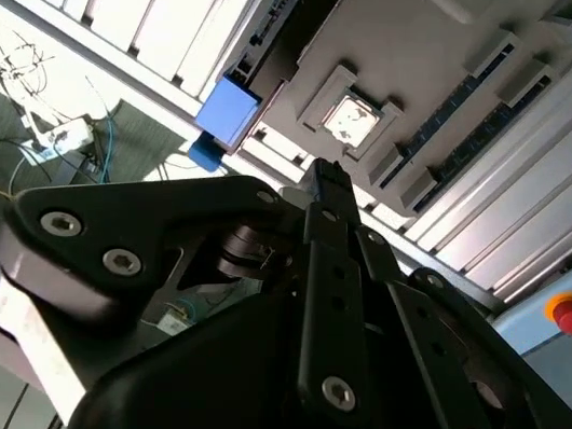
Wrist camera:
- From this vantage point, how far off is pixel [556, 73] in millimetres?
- about 295 millimetres
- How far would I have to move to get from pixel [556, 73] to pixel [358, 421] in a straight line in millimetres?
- about 321 millimetres
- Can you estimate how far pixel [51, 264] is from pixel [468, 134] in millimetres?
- about 337 millimetres
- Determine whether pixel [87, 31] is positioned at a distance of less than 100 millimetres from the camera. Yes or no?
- no
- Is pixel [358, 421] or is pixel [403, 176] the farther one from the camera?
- pixel [403, 176]
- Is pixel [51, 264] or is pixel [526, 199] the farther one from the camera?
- pixel [526, 199]
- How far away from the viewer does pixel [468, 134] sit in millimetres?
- about 342 millimetres
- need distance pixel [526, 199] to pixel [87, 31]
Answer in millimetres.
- about 393 millimetres
